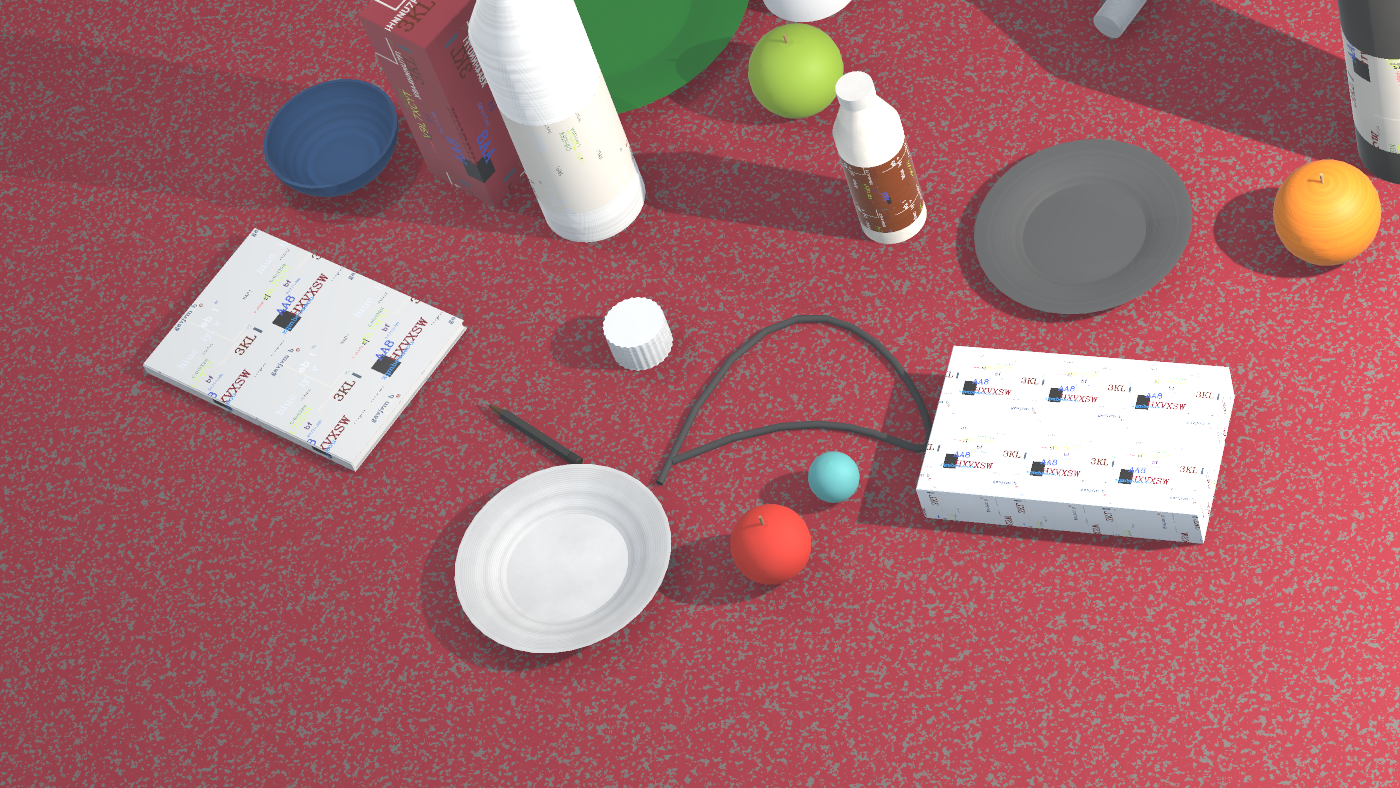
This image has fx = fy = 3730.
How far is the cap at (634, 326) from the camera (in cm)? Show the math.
True size ~ 5.9 cm
Edges: (623, 300), (651, 366)
Size in the image = sqrt((651 - 623)**2 + (366 - 300)**2) = 72 px
Distance = focal length * true size / size in the image = 3730 * 5.9 / 72 = 305.7 cm
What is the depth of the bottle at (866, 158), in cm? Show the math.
True size ~ 5.4 cm
Edges: (843, 166), (908, 147)
Size in the image = sqrt((908 - 843)**2 + (166 - 147)**2) = 68 px
Distance = focal length * true size / size in the image = 3730 * 5.4 / 68 = 296.2 cm
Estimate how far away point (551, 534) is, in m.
2.933
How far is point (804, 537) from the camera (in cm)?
283.3
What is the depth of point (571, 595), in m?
2.895
